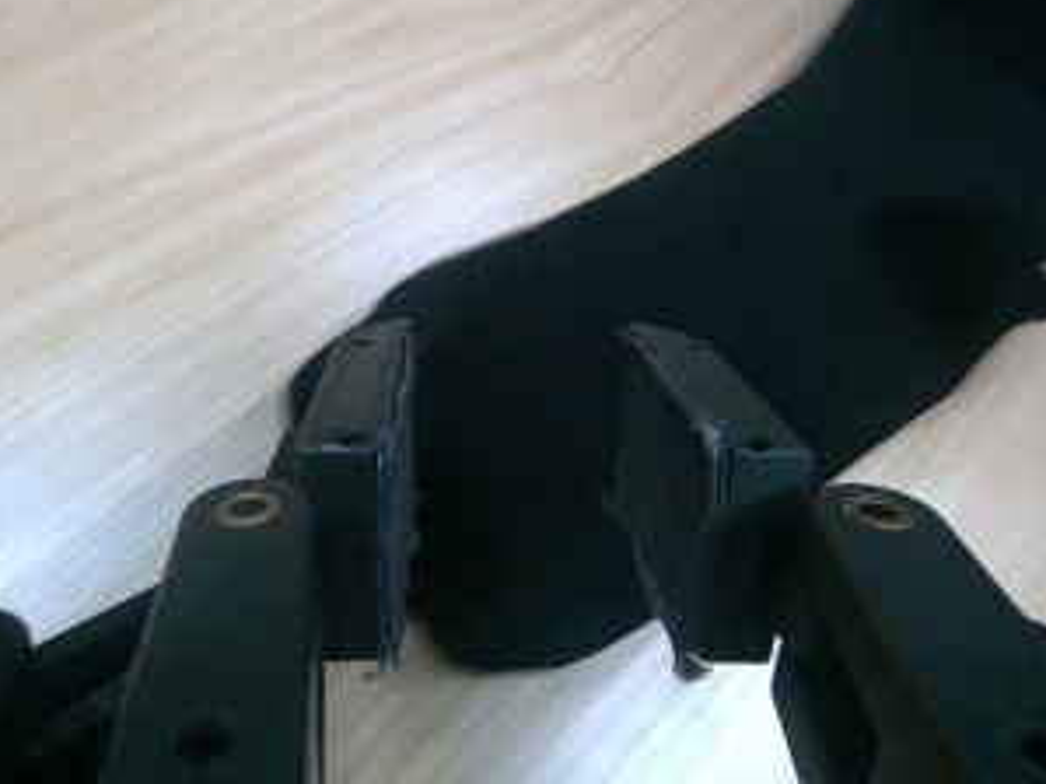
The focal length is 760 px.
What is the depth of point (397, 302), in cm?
16.7
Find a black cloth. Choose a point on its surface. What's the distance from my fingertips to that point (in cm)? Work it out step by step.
Where the fingertips would meet: at (512, 415), depth ≈ 11.4 cm
Black cloth: at (837, 243), depth ≈ 18.7 cm
Forward = object depth − fingertip depth = 18.7 − 11.4 = 7.3 cm
Right of the fingertips ≈ 8.7 cm
Down from the fingertips ≈ -3.7 cm
Total distance = √(forward² + right² + down²) = √(7.3² + 8.7² + (-3.7)²) = 11.9 cm
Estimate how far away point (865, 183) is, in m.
0.197
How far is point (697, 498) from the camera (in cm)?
8.0
